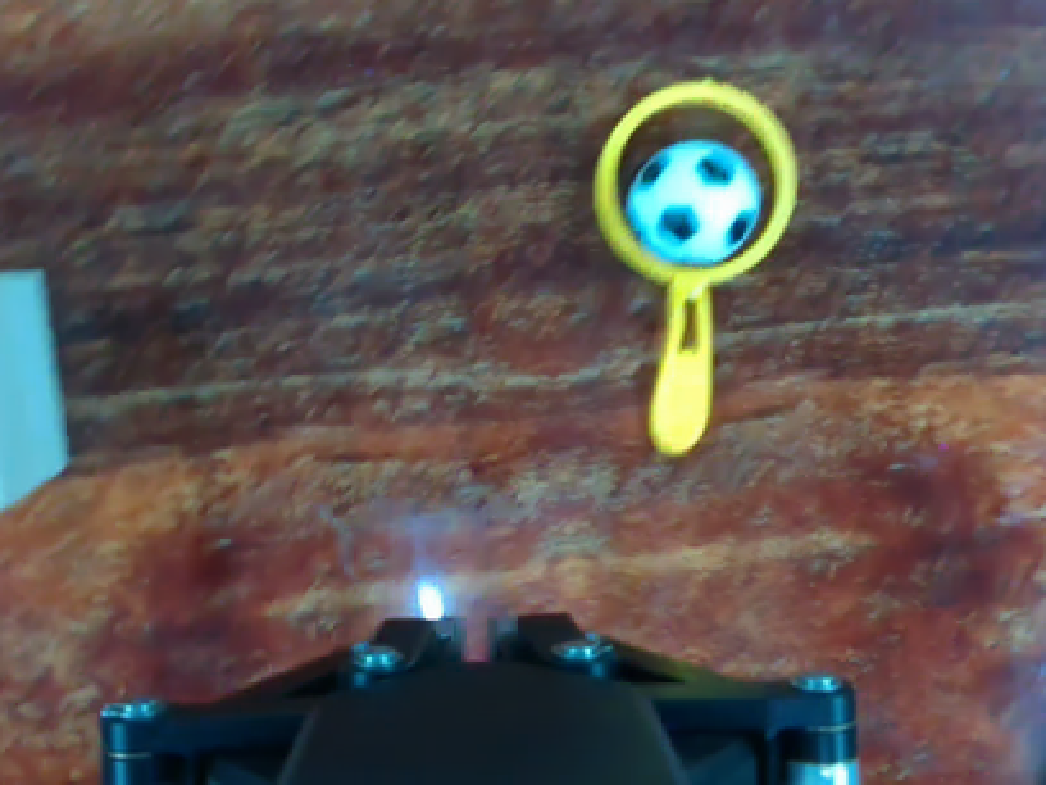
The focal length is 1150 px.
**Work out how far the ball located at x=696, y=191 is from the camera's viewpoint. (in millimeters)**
342

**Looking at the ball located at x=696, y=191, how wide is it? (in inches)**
1.5

